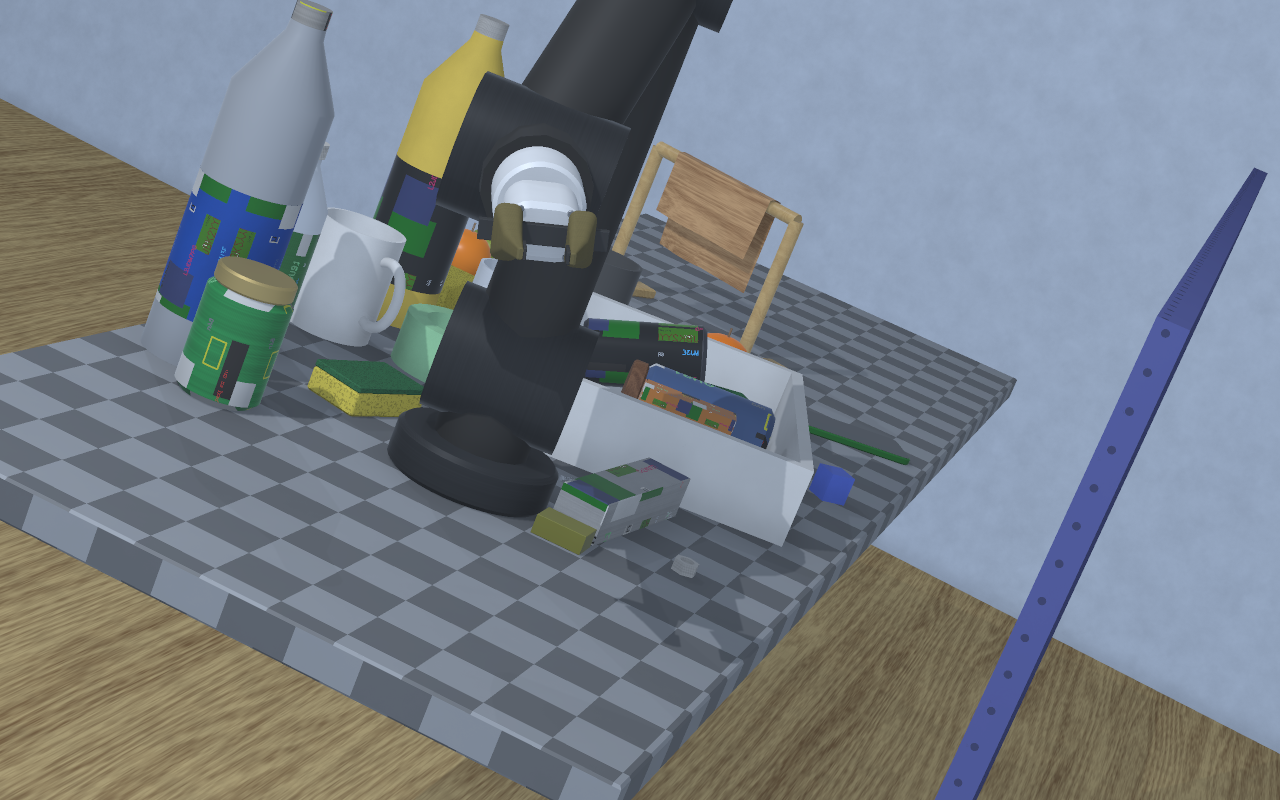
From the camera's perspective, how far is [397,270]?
212.6 centimetres

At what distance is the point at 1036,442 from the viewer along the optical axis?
4.720 m

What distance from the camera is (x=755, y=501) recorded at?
2071 millimetres

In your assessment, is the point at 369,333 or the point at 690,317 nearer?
the point at 369,333

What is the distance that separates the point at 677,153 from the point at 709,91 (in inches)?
87.11

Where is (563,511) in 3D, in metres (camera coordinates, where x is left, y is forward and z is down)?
(0.062, 1.881, 0.090)

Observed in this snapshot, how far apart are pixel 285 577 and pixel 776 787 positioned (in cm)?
196.3

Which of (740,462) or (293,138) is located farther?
(740,462)

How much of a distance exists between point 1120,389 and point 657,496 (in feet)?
9.314

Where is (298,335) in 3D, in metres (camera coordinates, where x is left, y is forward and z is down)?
(0.312, 2.126, -0.059)

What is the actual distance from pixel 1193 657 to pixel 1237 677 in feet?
0.304

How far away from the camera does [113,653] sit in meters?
2.993

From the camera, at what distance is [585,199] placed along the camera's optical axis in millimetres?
1631

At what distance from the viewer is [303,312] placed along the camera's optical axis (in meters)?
2.149

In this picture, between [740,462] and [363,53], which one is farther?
[363,53]

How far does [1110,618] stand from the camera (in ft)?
15.383

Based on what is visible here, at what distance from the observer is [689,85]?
16.264 feet
